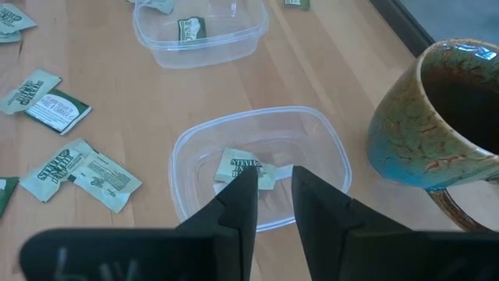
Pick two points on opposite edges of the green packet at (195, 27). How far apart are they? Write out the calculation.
Physical size ≈ 3.4 cm
Endpoints: (179, 30), (205, 26)
Size in pixels = √((205 − 179)² + (30 − 26)²) = 26 px
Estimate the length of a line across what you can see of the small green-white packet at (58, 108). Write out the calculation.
Physical size ≈ 3.9 cm
Endpoints: (49, 126), (67, 94)
Size in pixels = √((67 − 49)² + (126 − 94)²) = 37 px
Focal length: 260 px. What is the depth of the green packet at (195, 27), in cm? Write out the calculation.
Depth = focal length × physical size / size in pixels = 260 × 3.4 / 26 = 34.0 cm
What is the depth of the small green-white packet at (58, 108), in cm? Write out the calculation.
Depth = focal length × physical size / size in pixels = 260 × 3.9 / 37 = 27.4 cm
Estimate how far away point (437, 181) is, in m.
0.202
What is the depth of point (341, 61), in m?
0.330
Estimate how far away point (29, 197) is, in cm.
22.6
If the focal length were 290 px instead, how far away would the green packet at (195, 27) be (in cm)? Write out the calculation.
Depth = focal length × physical size / size in pixels = 290 × 3.4 / 26 = 37.9 cm
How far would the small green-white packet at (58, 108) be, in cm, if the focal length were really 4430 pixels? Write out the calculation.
Depth = focal length × physical size / size in pixels = 4430 × 3.9 / 37 = 466.9 cm
